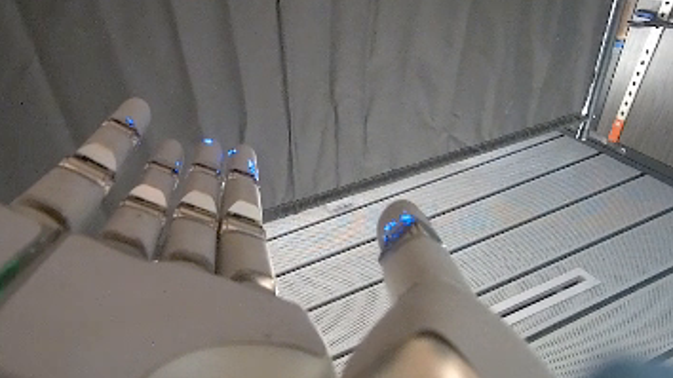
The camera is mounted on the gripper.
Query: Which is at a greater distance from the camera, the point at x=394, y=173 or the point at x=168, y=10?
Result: the point at x=394, y=173
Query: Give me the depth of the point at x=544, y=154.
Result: 242.4 cm
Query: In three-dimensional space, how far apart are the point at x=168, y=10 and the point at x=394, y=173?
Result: 57.5 cm
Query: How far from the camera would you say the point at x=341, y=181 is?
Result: 90.9 cm
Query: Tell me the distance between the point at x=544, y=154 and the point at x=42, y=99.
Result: 237.7 cm
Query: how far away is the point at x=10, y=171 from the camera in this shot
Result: 56.9 cm
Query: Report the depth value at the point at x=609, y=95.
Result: 237.9 cm
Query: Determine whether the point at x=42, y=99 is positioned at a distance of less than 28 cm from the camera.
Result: no
